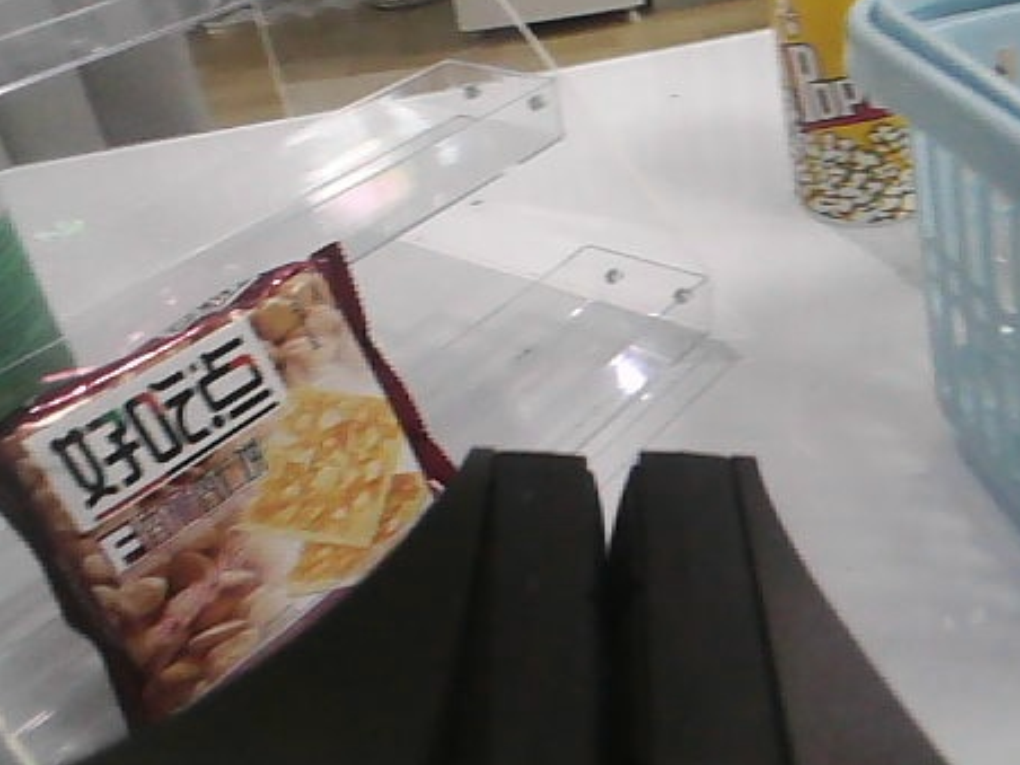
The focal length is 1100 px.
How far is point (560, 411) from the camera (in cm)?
52.4
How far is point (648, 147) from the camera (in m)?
0.777
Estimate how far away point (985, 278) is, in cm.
37.8
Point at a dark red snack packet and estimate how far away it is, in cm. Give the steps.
Position in the image: (201, 488)
Endpoints: (52, 589), (393, 374)
Span in the image = √((393 − 52)² + (589 − 374)²) = 403 px
Physical span ≈ 13.7 cm
Distance = focal length × physical span / span in the image = 1100 × 13.7 / 403 = 37.4 cm
